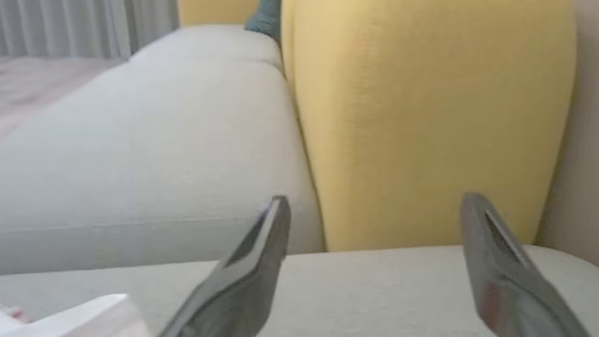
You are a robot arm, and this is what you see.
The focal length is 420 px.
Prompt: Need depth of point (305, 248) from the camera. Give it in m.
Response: 0.621 meters

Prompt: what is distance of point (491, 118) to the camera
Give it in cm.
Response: 48.4 centimeters

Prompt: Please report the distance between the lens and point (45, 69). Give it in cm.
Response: 312.4 centimeters

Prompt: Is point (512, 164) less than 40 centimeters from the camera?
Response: No

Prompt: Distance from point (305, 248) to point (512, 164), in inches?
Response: 12.2 inches

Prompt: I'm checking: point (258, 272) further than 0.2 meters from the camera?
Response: No

